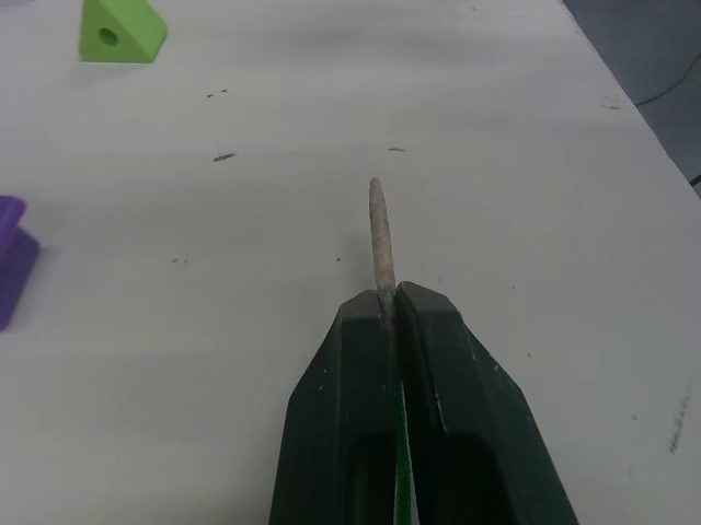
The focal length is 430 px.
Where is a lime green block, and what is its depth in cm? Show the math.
Position in the image: (121, 30)
Edges: (81, 31), (167, 31)
Size in the image = 167 - 81 = 86 px
Physical size: about 3.6 cm
Depth = focal length * physical size / size in the image = 430 * 3.6 / 86 = 18.0 cm
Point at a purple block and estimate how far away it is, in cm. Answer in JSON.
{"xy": [18, 245], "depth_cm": 11.8}
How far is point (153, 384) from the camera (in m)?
0.102
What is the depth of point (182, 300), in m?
0.117
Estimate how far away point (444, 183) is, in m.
0.145
